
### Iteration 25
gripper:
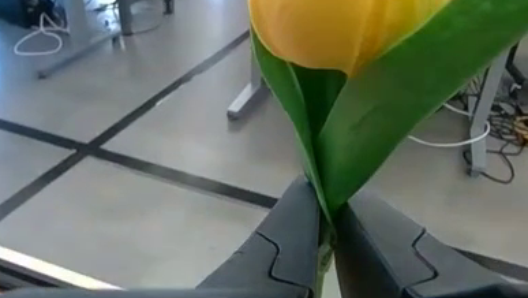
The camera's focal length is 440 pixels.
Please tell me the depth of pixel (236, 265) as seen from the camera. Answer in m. 0.07 m.
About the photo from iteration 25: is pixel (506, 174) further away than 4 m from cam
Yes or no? No.

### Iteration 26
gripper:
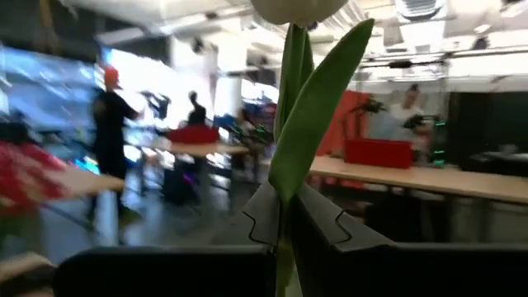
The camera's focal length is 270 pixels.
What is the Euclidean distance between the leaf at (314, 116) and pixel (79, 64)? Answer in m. 4.53 m.
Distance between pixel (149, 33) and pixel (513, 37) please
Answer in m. 5.14 m.

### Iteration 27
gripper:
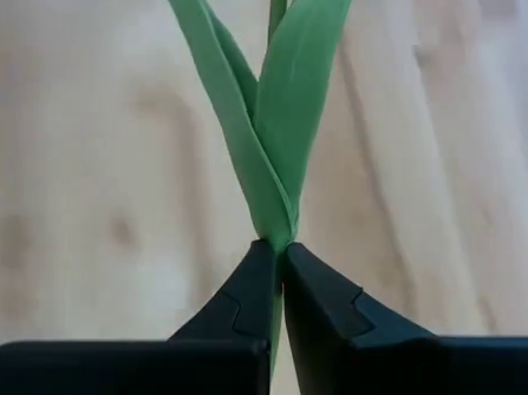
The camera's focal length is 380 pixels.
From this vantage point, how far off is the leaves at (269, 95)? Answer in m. 0.11 m.
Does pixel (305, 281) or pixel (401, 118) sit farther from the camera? Pixel (401, 118).
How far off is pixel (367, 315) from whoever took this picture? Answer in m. 0.07 m.
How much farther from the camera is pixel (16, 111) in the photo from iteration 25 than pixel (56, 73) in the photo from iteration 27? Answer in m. 2.07 m.
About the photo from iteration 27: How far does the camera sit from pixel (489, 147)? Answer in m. 0.22 m.
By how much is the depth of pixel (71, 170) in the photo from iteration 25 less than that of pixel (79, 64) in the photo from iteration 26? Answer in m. 1.75 m.
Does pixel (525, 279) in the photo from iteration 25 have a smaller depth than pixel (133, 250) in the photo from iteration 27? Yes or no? No.
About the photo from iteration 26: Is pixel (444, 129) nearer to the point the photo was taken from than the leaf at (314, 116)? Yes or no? No.
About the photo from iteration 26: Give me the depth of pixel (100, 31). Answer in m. 3.90 m.
